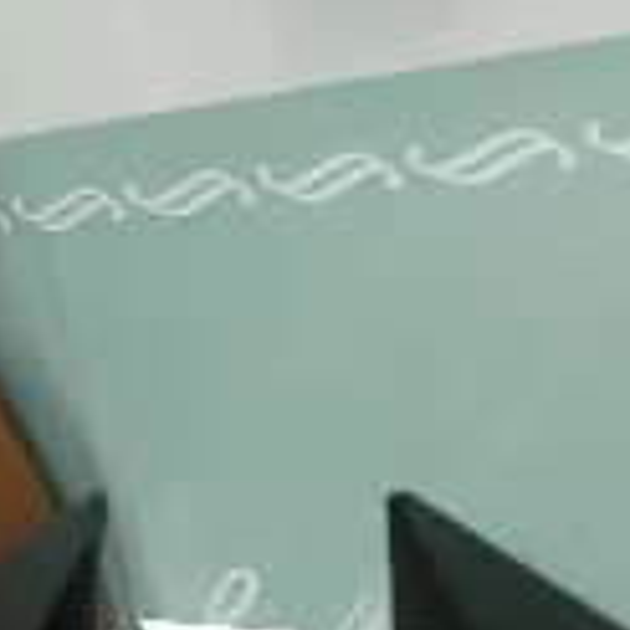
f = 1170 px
Between the point at (94, 192) and the point at (514, 38), the nearer to the camera turns out to be the point at (514, 38).
The depth of the point at (504, 340) is 248 mm.
The nearer to the camera, of the point at (494, 258) and the point at (125, 606), is the point at (494, 258).
Measured from the camera, the point at (186, 478) is 300 mm away.
From the viewpoint of this photo, the point at (386, 366) is 263 mm away.
The segment joining the point at (494, 258) and the point at (186, 478) has a length of 105 mm.
Between the point at (504, 340) and the point at (94, 192), the distance is 106 mm.
